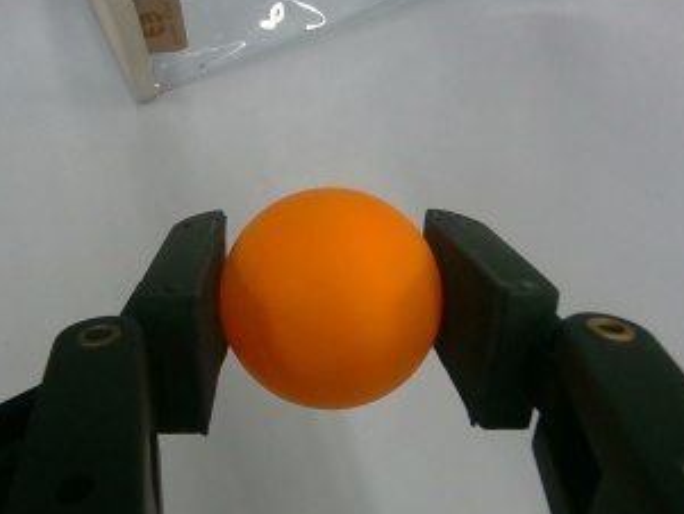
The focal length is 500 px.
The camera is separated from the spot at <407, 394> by 21 cm.
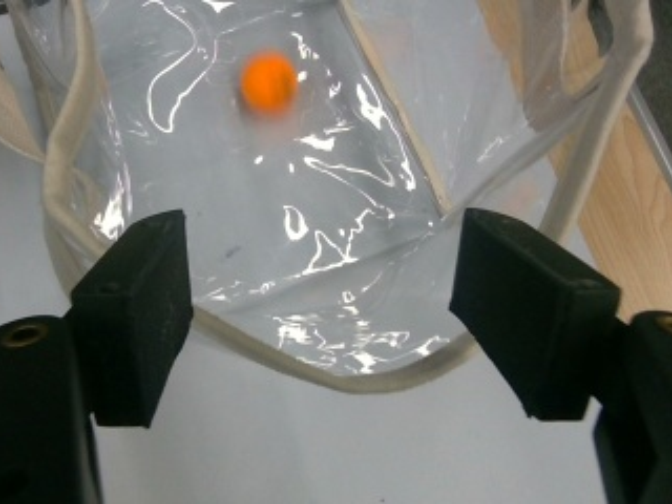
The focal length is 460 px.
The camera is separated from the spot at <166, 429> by 29 cm.
